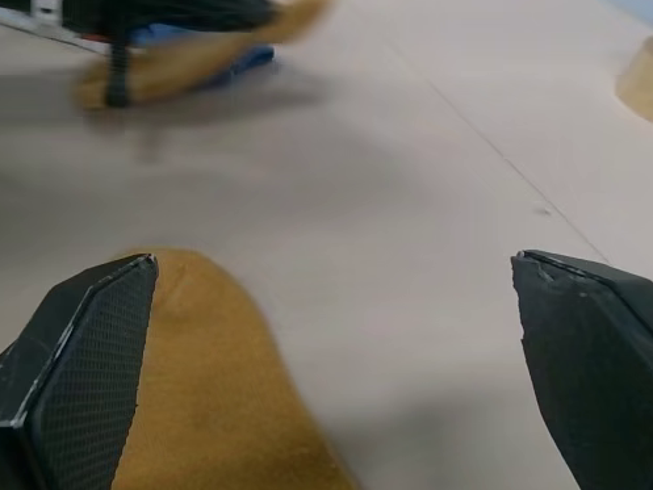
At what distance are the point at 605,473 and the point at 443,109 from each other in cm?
35.8

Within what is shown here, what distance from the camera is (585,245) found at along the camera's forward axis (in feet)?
1.040

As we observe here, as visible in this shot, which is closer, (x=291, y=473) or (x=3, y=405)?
(x=3, y=405)

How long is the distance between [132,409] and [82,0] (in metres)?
0.235

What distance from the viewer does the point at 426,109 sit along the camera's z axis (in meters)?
0.394

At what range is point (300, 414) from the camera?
19.8 cm

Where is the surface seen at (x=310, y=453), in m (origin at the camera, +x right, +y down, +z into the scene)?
(-0.006, 0.075, 0.188)

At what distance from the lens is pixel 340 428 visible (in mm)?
198

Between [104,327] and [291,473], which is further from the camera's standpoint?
[291,473]

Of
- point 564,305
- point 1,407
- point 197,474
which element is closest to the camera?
point 1,407

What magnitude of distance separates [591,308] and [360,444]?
137 mm

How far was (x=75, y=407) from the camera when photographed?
0.064 meters

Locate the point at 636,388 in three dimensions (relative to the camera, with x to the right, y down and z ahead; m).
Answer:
(0.038, 0.018, 0.068)

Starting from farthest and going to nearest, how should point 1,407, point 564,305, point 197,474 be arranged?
point 197,474
point 564,305
point 1,407

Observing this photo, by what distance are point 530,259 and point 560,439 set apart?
31mm

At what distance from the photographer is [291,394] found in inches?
7.99

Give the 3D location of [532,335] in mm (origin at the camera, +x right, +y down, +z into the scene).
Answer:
(37, 16, 96)

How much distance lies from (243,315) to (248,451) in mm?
59

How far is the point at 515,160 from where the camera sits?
1.209 ft

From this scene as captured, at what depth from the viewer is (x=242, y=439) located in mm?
187

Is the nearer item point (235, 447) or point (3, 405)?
point (3, 405)

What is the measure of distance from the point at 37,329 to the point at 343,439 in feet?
0.491

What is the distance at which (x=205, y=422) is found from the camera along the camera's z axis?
0.617 ft
